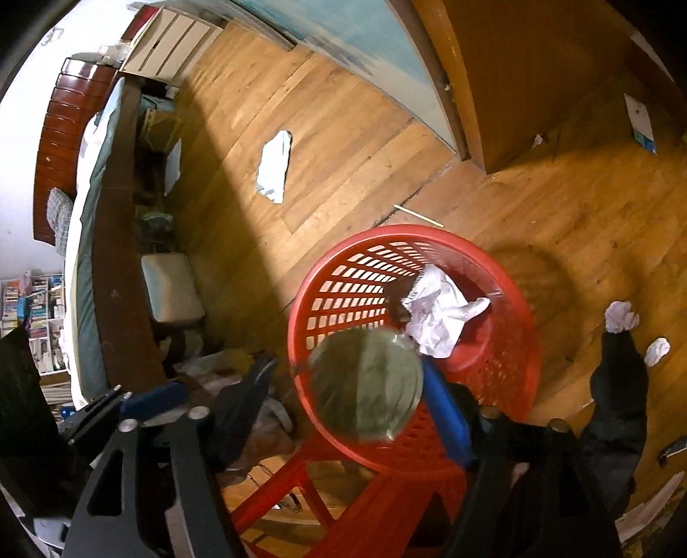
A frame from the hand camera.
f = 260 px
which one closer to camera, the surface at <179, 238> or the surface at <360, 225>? The surface at <360, 225>
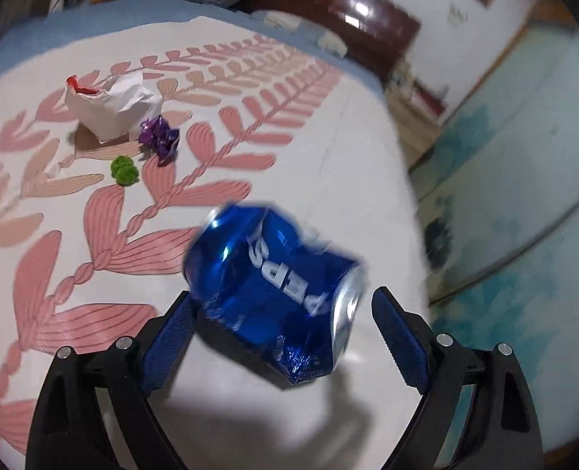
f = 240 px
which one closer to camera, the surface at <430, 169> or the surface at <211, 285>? The surface at <211, 285>
